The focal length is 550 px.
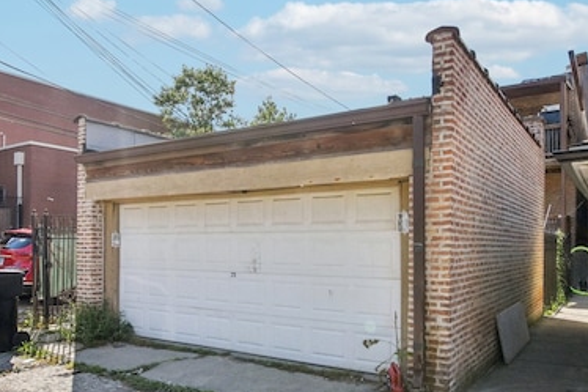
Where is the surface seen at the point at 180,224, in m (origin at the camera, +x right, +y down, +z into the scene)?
(-1.76, 0.44, 8.51)

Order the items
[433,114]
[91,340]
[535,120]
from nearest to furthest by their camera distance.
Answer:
1. [433,114]
2. [91,340]
3. [535,120]

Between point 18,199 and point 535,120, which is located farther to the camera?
point 18,199

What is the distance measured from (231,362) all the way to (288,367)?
830mm

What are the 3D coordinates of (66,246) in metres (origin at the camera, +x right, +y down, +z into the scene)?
(-4.65, 1.04, 11.35)

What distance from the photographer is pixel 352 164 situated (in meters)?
6.23

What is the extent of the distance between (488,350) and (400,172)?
292 cm

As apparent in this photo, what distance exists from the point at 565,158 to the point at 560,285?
35.0 ft

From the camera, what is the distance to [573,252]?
16.2m

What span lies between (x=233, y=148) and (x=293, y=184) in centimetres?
114

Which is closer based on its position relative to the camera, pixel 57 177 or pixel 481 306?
pixel 481 306

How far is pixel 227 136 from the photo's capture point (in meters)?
7.40

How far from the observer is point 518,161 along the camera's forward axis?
9.16 m

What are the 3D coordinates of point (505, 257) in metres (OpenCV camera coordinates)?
(3.23, 0.94, 8.20)

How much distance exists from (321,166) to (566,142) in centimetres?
1196

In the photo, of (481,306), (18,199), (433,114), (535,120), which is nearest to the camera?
(433,114)

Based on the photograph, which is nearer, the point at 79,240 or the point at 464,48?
the point at 464,48

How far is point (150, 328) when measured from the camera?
884 centimetres

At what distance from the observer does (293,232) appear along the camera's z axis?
23.7 feet

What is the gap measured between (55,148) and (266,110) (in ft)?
32.3

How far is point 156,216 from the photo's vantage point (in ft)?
29.1

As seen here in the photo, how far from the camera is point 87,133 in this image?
962cm

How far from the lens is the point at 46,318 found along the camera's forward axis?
9.89 meters
